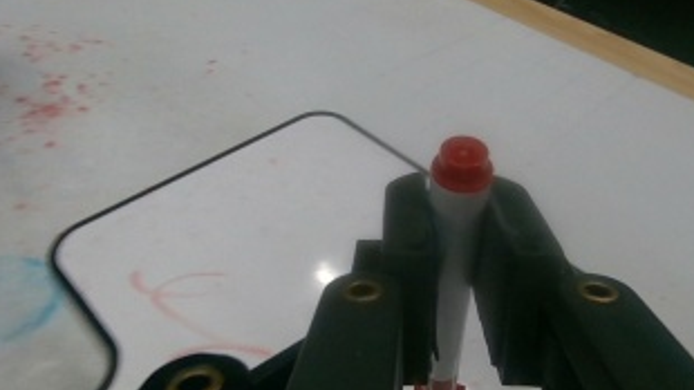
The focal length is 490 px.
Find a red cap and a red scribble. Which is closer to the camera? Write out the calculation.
Red cap: at (462, 171), depth ~ 8.8 cm
Red scribble: at (160, 294), depth ~ 19.1 cm
Compare the depths: 8.8 < 19.1
Answer: red cap
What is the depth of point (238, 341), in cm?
18.0
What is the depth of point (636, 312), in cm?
6.8
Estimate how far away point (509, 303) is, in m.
0.08
